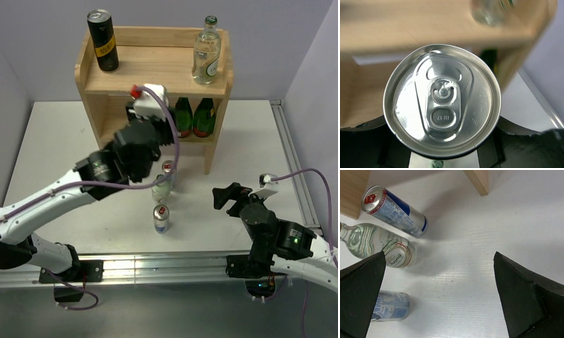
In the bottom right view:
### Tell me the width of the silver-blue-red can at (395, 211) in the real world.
1.9 in

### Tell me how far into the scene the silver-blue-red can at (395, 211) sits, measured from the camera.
12.9 in

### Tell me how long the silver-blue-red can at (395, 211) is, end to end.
5.3 in

